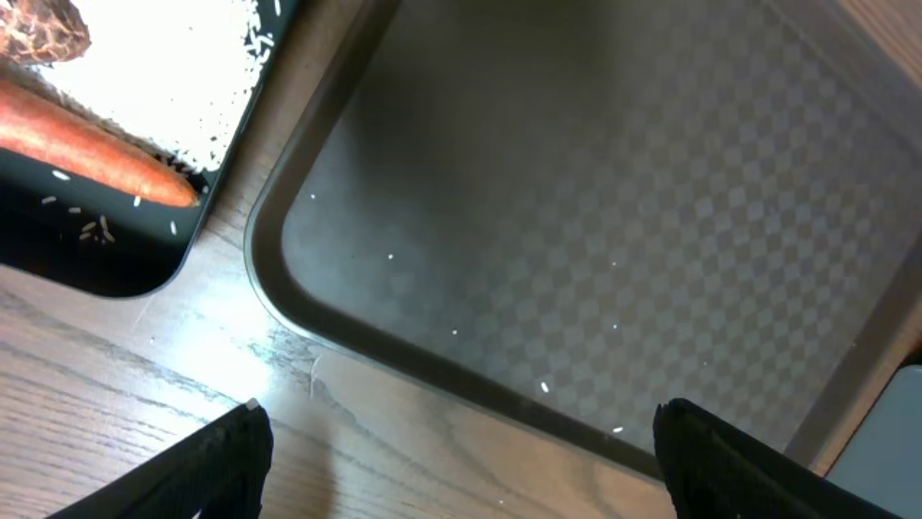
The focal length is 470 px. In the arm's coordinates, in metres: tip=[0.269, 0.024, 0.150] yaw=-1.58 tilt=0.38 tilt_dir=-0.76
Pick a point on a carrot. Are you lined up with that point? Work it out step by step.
Carrot: at (46, 134)
Where the gripper would land: (383, 269)
Offset right in the image ≈ -0.132 m
Offset up in the image ≈ 0.063 m
Image right, in the arm's axes = (cos(yaw), sin(yaw)) = (cos(-1.58), sin(-1.58)) = (-0.009, -1.000)
Image up, in the arm's axes = (-sin(yaw), cos(yaw)) = (1.000, -0.009)
Move = offset right * image right + offset up * image up = -0.132 * (-0.009, -1.000) + 0.063 * (1.000, -0.009) = (0.064, 0.131) m
New position = tip + move = (0.269, 0.024) + (0.064, 0.131) = (0.333, 0.155) m
Length of the move = sqrt(0.064^2 + 0.131^2) = 0.146 m
Lined up (within 0.02 m)? 0.146 >= 0.02, so no
